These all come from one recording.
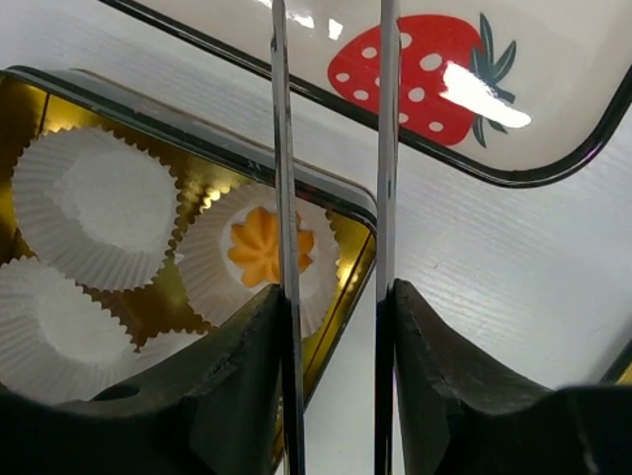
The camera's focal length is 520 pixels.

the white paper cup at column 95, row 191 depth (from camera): 25.5 centimeters
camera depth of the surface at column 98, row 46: 24.4 centimeters
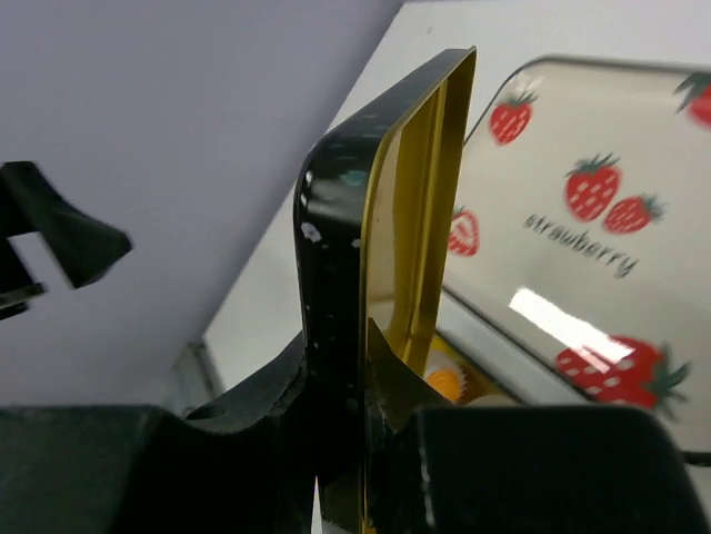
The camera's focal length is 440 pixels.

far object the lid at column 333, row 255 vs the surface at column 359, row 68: The surface at column 359, row 68
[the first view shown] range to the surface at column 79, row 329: 28.5 centimeters
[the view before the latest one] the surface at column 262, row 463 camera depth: 10.8 centimeters
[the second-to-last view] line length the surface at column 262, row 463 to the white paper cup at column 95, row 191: 18.8 centimeters
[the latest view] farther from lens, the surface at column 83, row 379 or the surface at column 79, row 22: The surface at column 83, row 379
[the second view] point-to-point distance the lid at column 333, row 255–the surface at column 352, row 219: 0.8 centimeters
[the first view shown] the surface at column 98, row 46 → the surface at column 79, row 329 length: 14.7 centimeters
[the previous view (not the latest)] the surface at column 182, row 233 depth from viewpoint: 23.9 centimeters
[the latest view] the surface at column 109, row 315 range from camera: 77.6 centimeters
